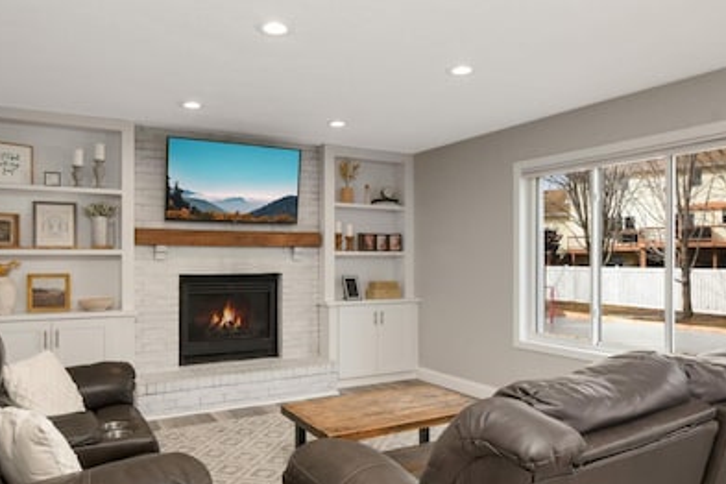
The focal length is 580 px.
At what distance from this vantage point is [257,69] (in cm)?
353

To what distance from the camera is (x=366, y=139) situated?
555 centimetres

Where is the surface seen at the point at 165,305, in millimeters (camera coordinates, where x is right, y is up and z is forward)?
(-1771, -574, 5077)

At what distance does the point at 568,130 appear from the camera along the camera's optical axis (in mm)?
4601

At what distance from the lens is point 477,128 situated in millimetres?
5126

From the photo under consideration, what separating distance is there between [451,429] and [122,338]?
401 centimetres

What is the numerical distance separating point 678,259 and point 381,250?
114 inches

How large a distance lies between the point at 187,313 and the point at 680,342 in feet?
13.0

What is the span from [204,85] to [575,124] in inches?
110

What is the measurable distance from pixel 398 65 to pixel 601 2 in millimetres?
1190

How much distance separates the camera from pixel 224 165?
5211 millimetres

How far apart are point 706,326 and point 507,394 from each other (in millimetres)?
3186

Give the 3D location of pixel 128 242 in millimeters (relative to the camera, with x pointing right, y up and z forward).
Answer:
(-1969, -12, 4763)

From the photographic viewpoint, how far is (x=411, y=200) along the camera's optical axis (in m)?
6.26

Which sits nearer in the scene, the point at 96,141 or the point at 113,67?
the point at 113,67

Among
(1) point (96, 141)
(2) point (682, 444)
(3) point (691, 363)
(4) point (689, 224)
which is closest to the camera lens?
(2) point (682, 444)

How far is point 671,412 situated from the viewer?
143 cm

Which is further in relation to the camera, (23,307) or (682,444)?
(23,307)

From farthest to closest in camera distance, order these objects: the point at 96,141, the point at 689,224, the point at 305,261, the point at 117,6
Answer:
the point at 305,261
the point at 96,141
the point at 689,224
the point at 117,6

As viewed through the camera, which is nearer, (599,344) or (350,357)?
(599,344)

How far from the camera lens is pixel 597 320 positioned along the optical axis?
181 inches

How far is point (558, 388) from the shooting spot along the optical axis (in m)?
1.33

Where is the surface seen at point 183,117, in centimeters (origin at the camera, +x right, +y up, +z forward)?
(-148, 102, 472)
